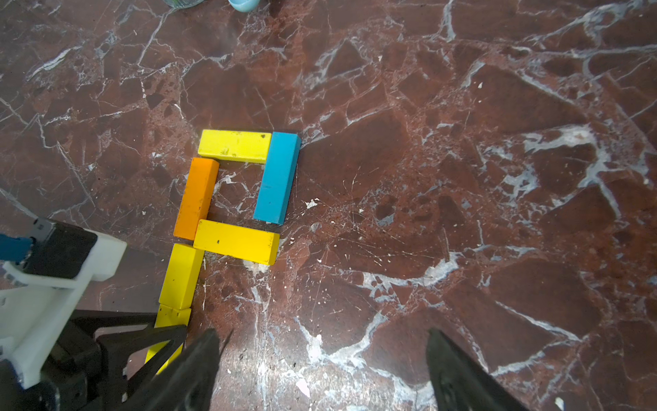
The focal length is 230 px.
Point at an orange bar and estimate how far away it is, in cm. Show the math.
Pixel: (197, 197)
Edge pixels: (183, 195), (210, 202)
Apparent size = √((210 - 183)² + (202 - 195)²) = 28 px
Actual size ≈ 3.2 cm
Distance from the camera = focal length · actual size / apparent size = 230 · 3.2 / 28 = 26.3 cm
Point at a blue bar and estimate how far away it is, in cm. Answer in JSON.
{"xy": [277, 177], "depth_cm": 24.1}
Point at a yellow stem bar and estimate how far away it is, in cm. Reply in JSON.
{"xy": [181, 276], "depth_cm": 24.6}
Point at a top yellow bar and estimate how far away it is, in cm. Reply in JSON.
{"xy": [234, 145], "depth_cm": 26.0}
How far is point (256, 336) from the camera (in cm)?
23.2
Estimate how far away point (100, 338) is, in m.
0.17
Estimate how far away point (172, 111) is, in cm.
31.0
